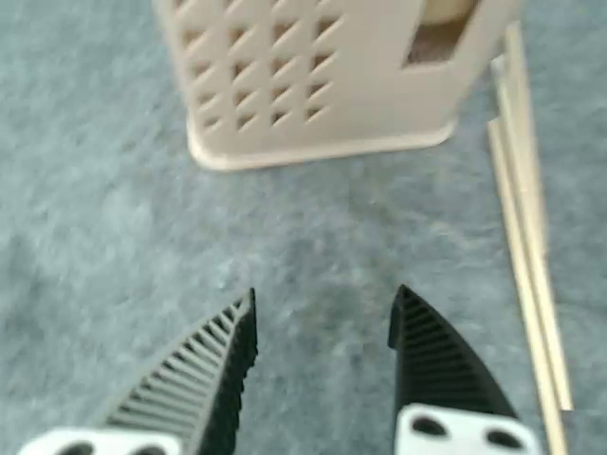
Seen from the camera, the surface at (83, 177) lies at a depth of 9 in.
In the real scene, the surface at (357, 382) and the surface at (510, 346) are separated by 3 in, point to point.
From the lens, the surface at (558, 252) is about 8 in away.
